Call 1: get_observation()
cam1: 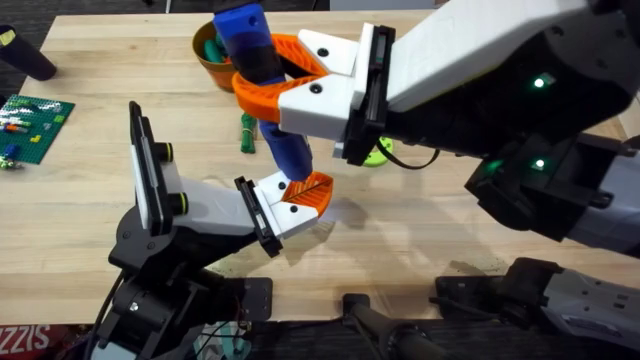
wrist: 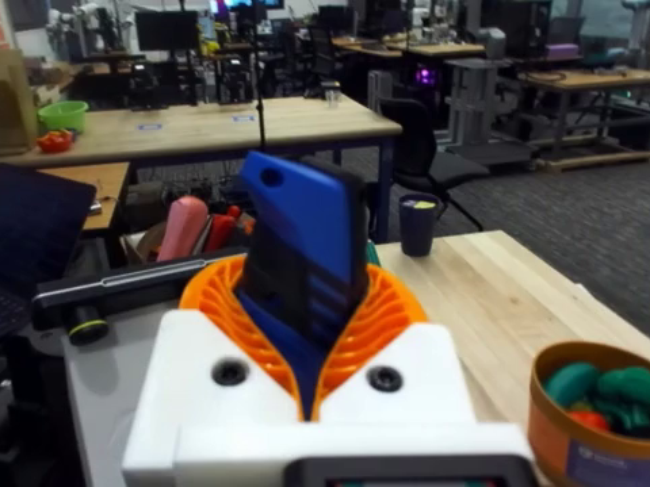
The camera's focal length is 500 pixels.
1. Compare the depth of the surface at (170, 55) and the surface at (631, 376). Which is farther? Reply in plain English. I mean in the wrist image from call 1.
The surface at (170, 55) is further.
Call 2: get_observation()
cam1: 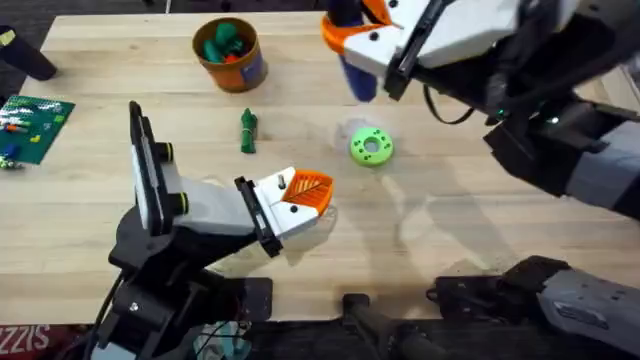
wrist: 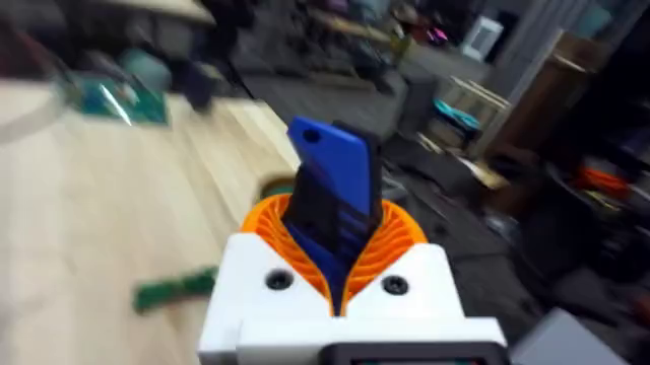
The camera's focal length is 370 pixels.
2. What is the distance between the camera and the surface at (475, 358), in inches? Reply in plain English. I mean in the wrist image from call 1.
It's roughly 26.4 inches from the lens.
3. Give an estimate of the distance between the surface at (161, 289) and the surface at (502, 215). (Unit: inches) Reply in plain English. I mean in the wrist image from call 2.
About 104.0 inches, straight-line.
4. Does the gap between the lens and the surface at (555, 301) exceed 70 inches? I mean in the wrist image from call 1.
no
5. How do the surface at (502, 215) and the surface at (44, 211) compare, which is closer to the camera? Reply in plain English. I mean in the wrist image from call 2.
The surface at (44, 211) is the nearer one.
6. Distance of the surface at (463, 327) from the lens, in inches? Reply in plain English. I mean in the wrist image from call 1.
Approximately 28.8 inches.
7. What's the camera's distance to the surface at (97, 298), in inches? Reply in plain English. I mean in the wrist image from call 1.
Depth: 10.1 inches.
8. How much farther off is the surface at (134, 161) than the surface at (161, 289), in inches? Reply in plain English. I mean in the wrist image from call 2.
The surface at (134, 161) sits 7.6 inches further back.
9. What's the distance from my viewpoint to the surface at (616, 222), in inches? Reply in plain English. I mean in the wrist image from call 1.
I'd estimate 124.9 inches.
